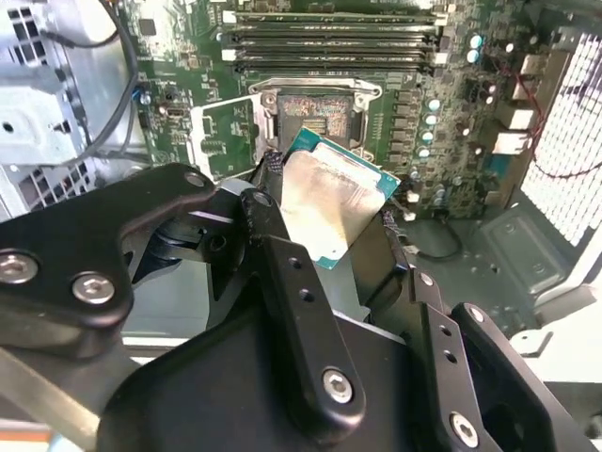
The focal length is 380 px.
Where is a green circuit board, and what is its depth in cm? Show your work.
Location: (419, 115)
Edge pixels: (139, 108), (497, 108)
Size in the image = 497 − 139 = 358 px
Real size ≈ 28.5 cm
Distance from the camera = focal length × real size ÷ size in the image = 380 × 28.5 ÷ 358 = 30.3 cm
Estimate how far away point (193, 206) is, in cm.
9.8
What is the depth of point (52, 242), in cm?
6.4
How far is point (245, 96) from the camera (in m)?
0.291
